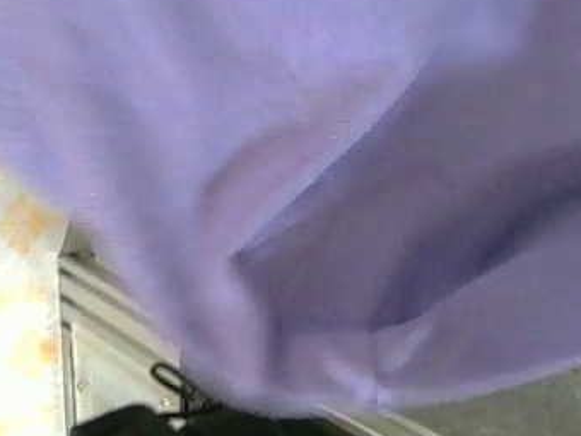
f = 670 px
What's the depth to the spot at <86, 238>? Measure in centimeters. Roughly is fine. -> 65 centimeters
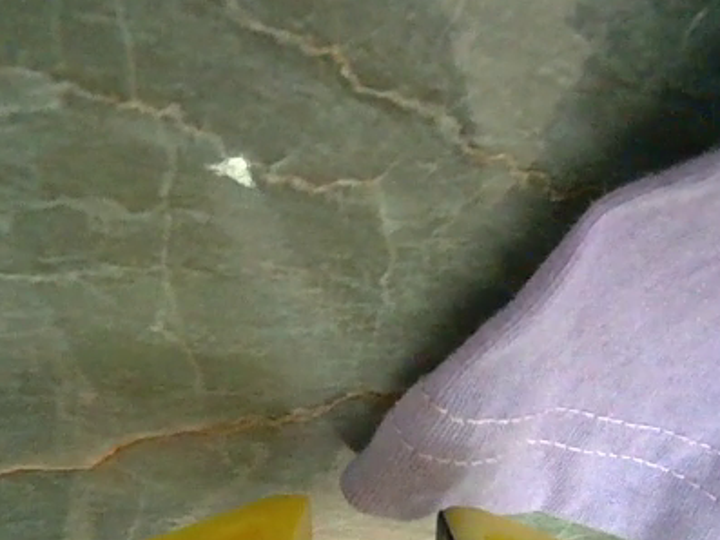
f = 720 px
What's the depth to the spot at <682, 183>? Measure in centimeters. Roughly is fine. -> 7 centimeters
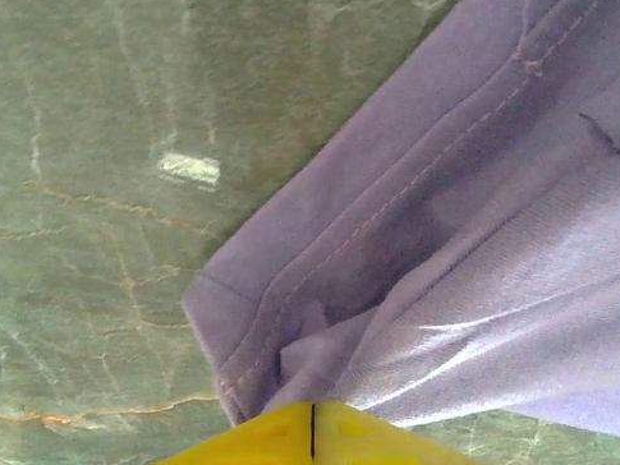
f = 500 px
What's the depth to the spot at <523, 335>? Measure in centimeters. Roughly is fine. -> 13 centimeters
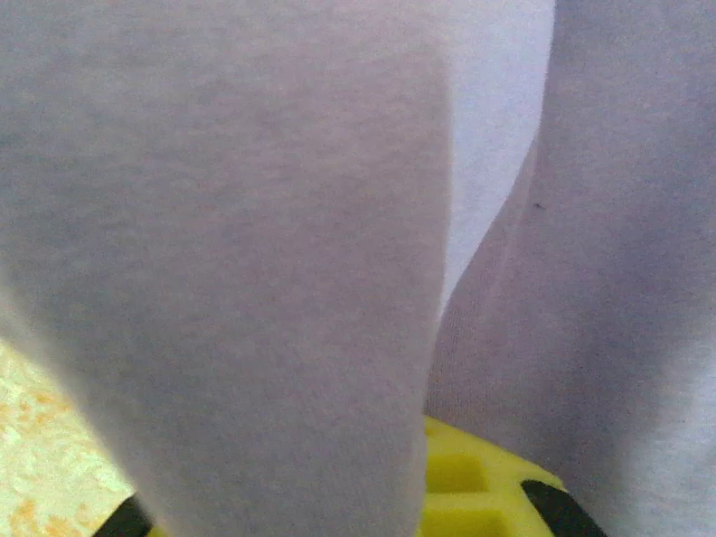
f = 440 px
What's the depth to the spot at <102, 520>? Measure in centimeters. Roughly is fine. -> 22 centimeters
